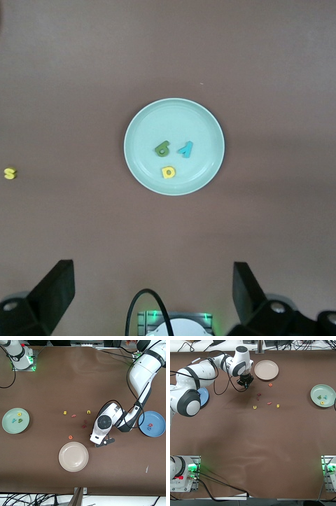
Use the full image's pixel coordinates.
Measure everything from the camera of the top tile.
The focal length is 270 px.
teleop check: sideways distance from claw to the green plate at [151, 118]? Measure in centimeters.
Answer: left: 3.0
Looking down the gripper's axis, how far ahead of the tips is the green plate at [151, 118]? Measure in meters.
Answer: 0.385
